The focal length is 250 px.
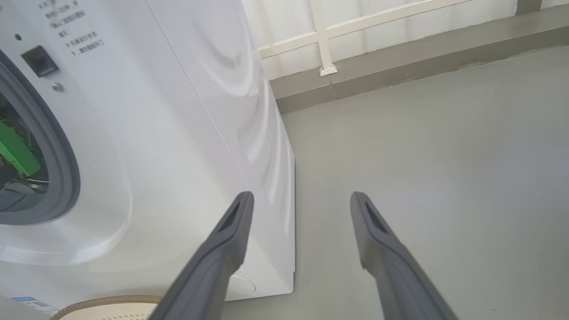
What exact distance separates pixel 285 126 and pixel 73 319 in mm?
714

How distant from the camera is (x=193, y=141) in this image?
21.6 centimetres

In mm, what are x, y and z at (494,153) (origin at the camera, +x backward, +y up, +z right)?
(-502, 14, 458)

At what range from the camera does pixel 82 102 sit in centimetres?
21.0

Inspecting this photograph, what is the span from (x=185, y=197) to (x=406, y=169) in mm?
490

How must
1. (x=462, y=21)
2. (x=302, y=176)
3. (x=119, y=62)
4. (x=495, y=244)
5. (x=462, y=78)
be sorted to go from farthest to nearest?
(x=462, y=21), (x=462, y=78), (x=302, y=176), (x=495, y=244), (x=119, y=62)

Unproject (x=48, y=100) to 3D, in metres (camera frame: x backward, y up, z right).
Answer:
(-0.213, 0.053, -0.210)

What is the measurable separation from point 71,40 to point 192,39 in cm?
10.7

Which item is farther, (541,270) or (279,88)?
(279,88)

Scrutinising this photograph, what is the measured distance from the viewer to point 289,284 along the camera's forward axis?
397 mm

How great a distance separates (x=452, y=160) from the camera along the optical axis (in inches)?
20.75

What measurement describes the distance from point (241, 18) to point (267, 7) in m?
0.456

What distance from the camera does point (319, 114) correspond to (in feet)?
2.836

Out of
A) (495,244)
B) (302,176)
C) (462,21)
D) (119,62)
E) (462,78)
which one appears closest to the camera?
(119,62)

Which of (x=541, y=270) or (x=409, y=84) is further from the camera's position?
(x=409, y=84)

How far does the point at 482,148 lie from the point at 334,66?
0.562m

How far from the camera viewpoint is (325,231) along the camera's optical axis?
500 millimetres

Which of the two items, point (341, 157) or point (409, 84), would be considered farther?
point (409, 84)

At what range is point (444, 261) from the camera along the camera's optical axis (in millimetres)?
382

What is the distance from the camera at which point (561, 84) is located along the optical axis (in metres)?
0.579

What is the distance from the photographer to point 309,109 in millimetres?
911

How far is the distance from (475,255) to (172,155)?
463 mm

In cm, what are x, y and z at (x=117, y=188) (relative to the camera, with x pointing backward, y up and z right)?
(-27.2, -3.2, -18.5)
